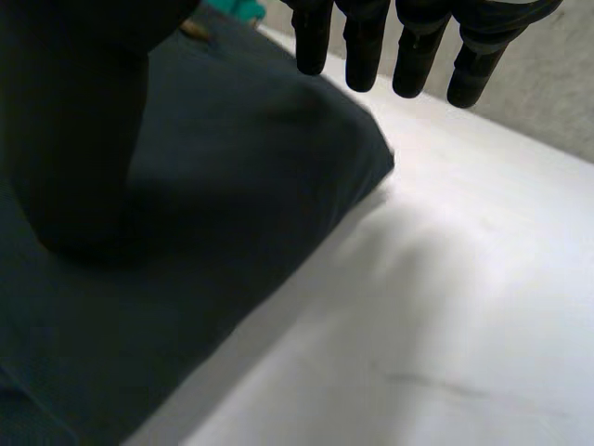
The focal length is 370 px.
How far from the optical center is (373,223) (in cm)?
24.1

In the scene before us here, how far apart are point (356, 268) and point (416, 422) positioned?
0.271 ft

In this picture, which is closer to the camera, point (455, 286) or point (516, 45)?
point (455, 286)

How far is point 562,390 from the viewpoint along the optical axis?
0.164m

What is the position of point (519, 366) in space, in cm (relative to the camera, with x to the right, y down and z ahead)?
(10.6, 6.9, 17.0)

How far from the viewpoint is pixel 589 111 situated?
1.581ft

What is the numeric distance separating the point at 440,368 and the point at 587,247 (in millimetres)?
209

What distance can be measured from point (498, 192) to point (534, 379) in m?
0.205

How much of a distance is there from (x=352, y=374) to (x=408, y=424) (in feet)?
0.088

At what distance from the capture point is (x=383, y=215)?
253 millimetres

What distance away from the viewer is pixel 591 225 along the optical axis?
12.57 inches

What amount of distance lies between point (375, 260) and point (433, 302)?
38 millimetres

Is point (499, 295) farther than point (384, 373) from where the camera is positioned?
Yes

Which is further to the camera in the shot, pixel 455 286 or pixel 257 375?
pixel 455 286

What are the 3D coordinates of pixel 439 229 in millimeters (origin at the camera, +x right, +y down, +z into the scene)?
(101, 6, 253)

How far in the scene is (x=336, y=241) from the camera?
21.7cm

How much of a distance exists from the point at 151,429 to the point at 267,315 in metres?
0.063

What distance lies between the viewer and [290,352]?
15.1 cm

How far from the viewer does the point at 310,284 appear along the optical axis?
0.184 metres

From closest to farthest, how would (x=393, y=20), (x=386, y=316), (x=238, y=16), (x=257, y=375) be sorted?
(x=257, y=375), (x=386, y=316), (x=238, y=16), (x=393, y=20)

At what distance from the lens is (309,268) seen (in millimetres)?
193

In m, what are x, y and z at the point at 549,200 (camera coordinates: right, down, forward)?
(0.244, -0.019, 0.344)

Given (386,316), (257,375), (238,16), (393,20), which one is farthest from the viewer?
(393,20)
